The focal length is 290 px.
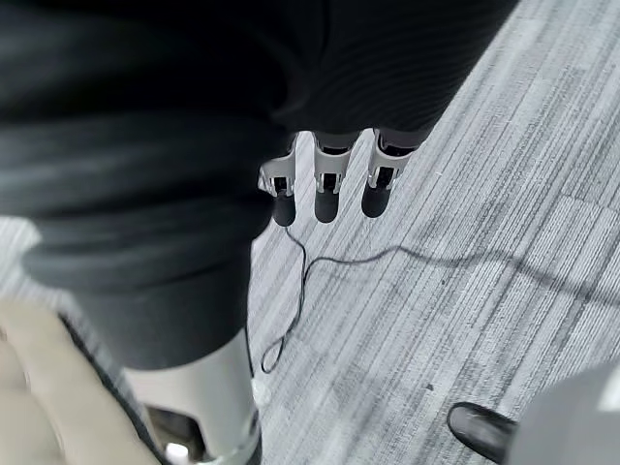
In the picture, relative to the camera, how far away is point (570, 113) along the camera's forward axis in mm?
524

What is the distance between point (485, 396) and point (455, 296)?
16.7 cm

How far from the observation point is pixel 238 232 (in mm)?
60

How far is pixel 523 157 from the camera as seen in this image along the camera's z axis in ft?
1.780

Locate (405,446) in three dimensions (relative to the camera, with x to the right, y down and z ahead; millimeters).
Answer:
(182, 357, 517)

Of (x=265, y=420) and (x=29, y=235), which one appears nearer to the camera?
(x=265, y=420)

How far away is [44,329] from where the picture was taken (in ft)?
2.899

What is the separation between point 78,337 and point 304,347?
827 millimetres

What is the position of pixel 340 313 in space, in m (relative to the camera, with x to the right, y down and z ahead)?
(0.081, 0.147, 0.624)

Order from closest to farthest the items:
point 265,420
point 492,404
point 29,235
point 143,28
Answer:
point 143,28
point 492,404
point 265,420
point 29,235

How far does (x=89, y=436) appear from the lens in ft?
2.019

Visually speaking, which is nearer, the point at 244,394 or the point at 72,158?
the point at 72,158

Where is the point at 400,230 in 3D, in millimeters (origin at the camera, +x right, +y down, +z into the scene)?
(205, -30, 612)

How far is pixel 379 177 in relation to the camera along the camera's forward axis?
148 millimetres

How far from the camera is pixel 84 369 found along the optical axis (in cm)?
82.2

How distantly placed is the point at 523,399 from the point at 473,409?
0.076 meters

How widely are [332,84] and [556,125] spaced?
0.675 m

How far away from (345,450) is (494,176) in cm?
59.3

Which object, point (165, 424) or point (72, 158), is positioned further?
point (165, 424)

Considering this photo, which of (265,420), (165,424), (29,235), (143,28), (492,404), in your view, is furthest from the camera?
(29,235)

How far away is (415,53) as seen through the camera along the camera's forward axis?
0.061 metres

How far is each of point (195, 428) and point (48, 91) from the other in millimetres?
68

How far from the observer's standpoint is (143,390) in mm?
64
